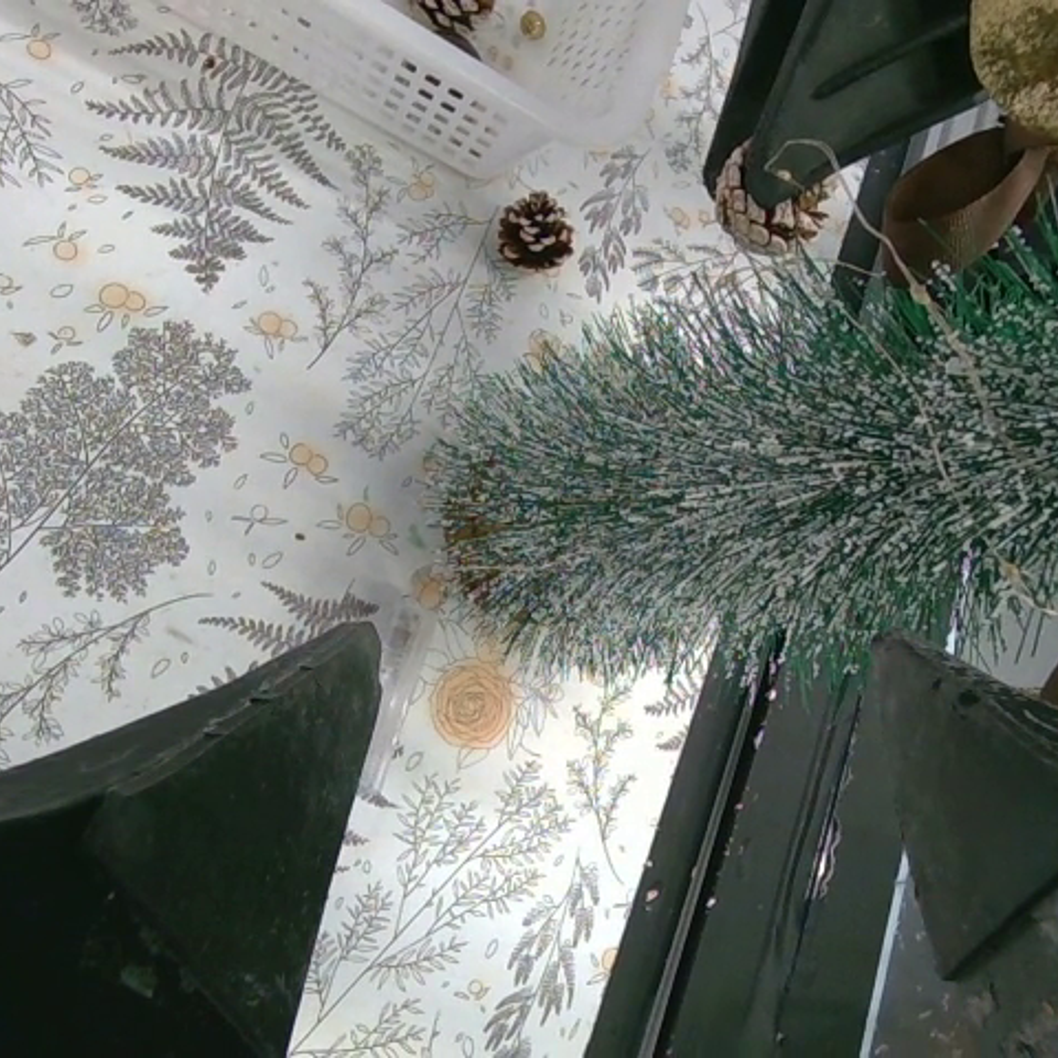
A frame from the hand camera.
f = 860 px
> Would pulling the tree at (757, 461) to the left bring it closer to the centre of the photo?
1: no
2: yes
2
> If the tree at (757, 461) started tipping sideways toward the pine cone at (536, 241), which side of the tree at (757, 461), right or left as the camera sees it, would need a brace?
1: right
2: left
2
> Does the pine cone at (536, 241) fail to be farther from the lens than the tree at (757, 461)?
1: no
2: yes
1
